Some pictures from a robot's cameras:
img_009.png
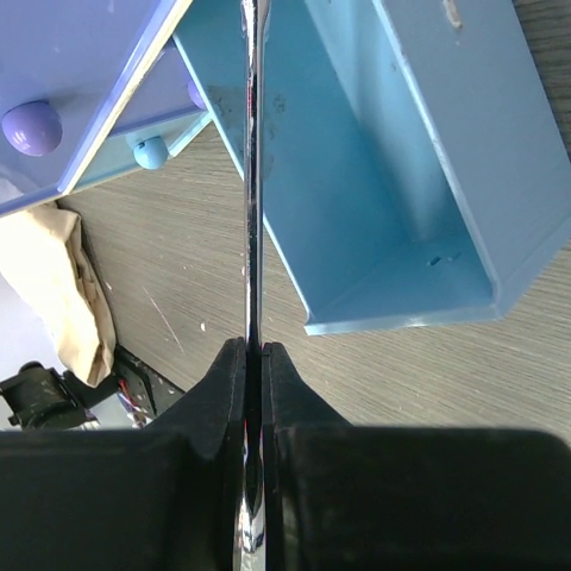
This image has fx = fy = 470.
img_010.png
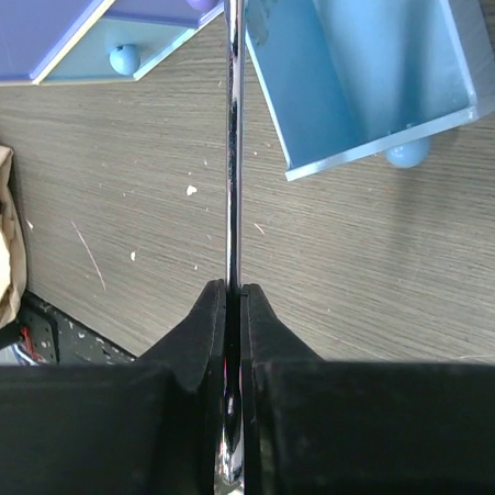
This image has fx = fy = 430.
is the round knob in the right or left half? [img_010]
Left
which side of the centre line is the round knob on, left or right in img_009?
Left
